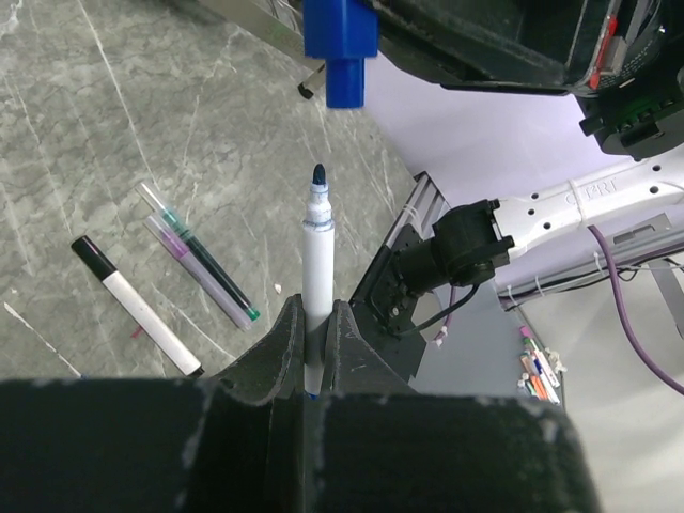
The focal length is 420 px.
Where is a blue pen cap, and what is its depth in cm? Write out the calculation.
Location: (340, 27)
Edges: (306, 54), (376, 54)
Span in the image = 376 − 306 = 70 px
Physical span ≈ 1.5 cm
Distance = focal length × physical span / span in the image = 420 × 1.5 / 70 = 9.0 cm
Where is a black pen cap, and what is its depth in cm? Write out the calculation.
Location: (83, 246)
Edges: (77, 239), (109, 275)
Span in the image = √((109 − 77)² + (275 − 239)²) = 48 px
Physical span ≈ 3.1 cm
Distance = focal length × physical span / span in the image = 420 × 3.1 / 48 = 27.1 cm
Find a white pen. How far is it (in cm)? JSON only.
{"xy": [319, 224], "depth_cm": 11.1}
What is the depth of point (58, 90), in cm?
30.7
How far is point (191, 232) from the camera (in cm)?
34.5
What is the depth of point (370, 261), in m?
0.53
